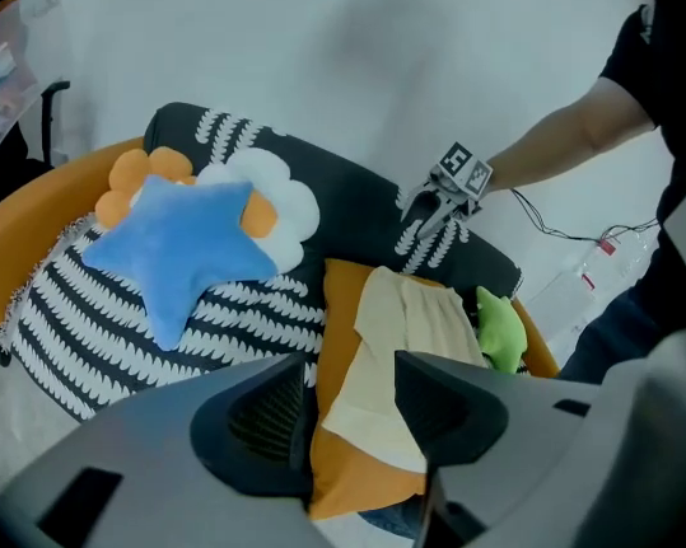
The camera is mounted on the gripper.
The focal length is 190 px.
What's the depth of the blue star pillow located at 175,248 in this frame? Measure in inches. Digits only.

9.3

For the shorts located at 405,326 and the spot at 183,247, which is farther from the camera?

shorts located at 405,326

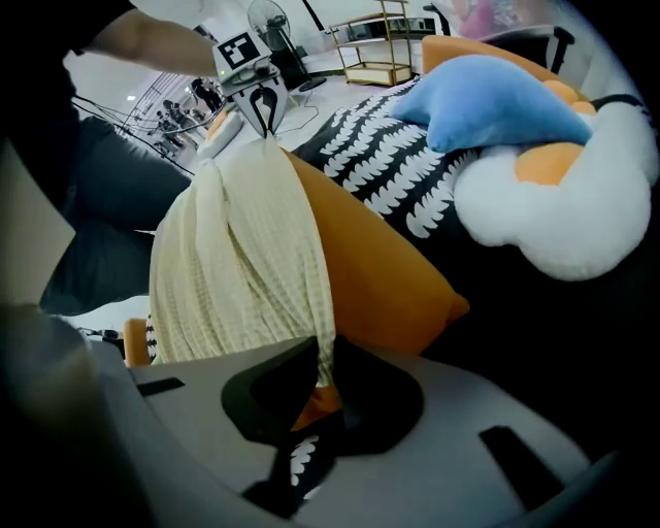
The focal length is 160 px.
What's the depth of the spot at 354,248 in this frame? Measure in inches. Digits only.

6.1

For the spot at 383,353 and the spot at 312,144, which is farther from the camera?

spot at 312,144

